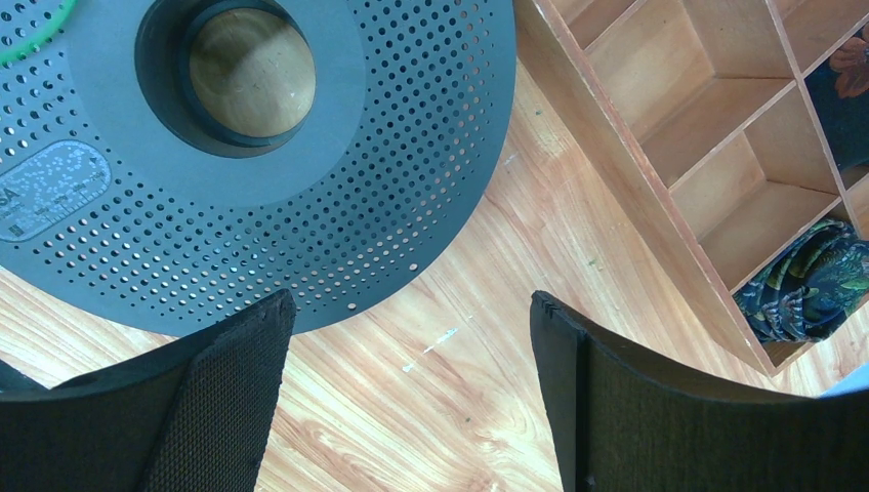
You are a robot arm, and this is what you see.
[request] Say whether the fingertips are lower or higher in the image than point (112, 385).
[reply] higher
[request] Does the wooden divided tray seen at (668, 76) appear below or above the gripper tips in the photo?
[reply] above
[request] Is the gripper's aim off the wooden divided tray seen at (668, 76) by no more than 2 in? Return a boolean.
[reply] false
